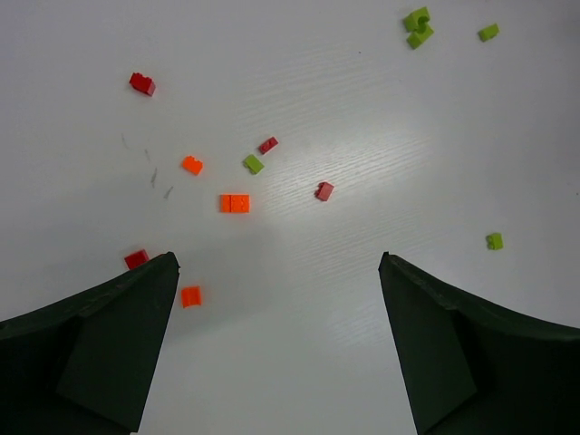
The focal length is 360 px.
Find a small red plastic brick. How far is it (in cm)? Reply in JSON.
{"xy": [141, 83], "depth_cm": 28.9}
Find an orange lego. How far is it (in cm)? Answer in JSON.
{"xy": [190, 294], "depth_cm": 31.3}
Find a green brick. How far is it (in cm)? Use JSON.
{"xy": [252, 163], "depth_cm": 31.5}
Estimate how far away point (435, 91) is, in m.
0.35
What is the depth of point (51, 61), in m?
0.29
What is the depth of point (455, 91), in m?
0.35
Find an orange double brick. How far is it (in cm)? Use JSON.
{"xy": [232, 203], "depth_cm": 30.8}
